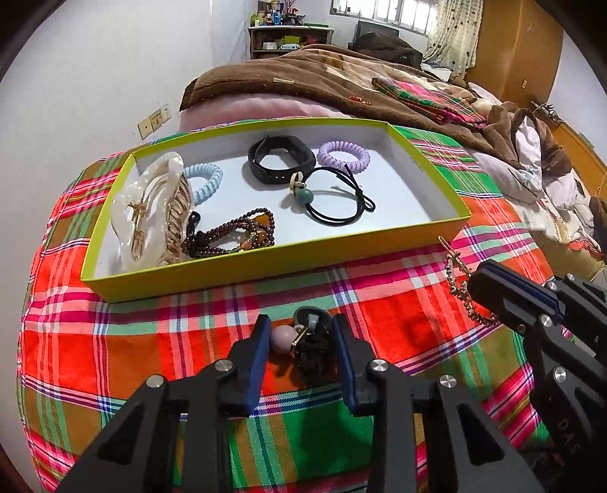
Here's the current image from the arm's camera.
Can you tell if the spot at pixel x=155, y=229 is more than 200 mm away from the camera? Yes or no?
No
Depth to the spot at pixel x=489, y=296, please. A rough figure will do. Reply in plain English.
In this image, the depth of the spot at pixel x=489, y=296 is roughly 86 mm.
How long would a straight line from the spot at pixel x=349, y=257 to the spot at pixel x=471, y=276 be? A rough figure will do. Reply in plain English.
A string stretched from the spot at pixel x=349, y=257 to the spot at pixel x=471, y=276 would measure 75 mm.
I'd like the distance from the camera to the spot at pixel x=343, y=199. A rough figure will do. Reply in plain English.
From the viewpoint of this photo, the spot at pixel x=343, y=199 is 182 mm away.
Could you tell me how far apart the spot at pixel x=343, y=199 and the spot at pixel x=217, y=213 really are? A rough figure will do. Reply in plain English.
The distance from the spot at pixel x=343, y=199 to the spot at pixel x=217, y=213 is 99 mm.
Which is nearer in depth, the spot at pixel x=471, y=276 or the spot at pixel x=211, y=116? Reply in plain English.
Between the spot at pixel x=471, y=276 and the spot at pixel x=211, y=116, the one closer to the camera is the spot at pixel x=471, y=276.
